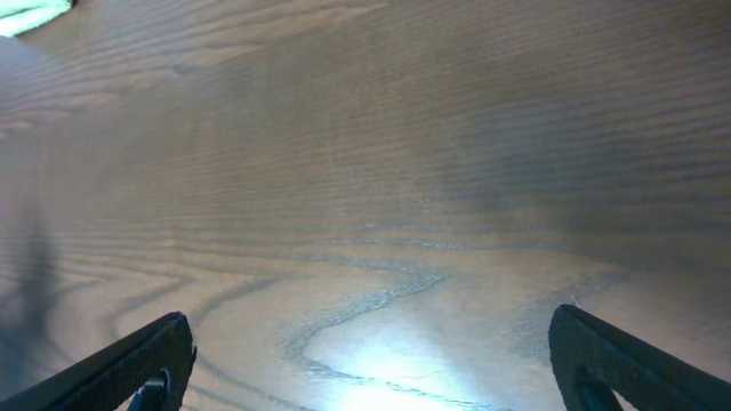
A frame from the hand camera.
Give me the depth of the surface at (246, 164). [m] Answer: 0.276 meters
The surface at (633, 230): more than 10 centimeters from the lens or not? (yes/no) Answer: Yes
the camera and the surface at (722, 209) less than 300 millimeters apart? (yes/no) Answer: Yes
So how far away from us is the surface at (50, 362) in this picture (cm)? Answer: 33.7 centimeters
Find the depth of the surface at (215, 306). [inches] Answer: 10.5 inches
